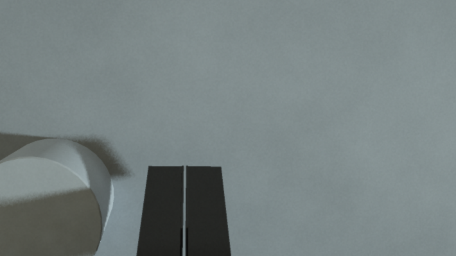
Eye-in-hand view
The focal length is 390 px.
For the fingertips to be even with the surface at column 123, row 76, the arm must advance 28 millimeters.
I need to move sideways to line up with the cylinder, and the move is 39 millimeters to the left.
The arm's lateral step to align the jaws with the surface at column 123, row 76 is 20 millimeters to the left.
